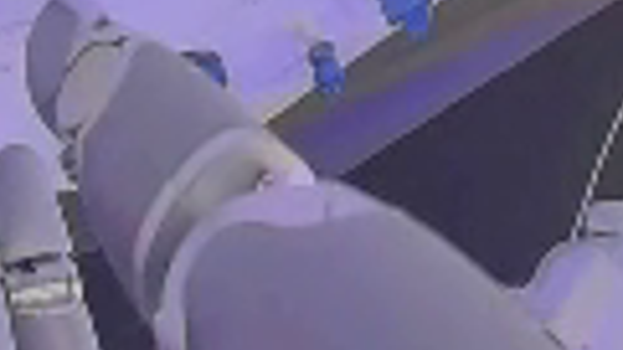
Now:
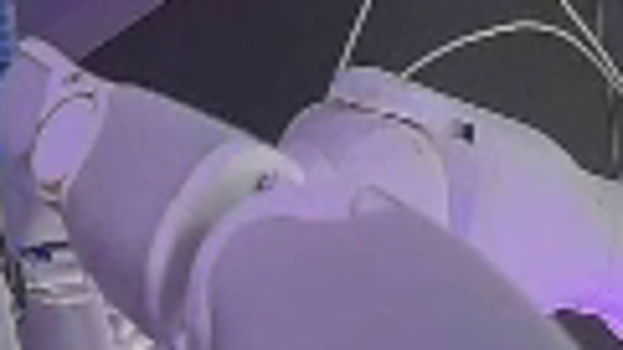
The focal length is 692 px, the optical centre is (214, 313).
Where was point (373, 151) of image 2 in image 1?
[611, 270]
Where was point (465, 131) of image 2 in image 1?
out of view
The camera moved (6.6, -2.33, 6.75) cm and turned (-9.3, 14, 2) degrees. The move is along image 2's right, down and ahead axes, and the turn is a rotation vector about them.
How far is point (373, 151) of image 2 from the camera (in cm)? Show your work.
Same point in image 1: (611, 270)
Lens distortion: too large to triangulate
Estimated depth: about 32.4 cm
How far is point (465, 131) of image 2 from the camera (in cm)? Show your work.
Same point in image 1: out of view, so can't triangulate
Estimated depth: about 35.3 cm
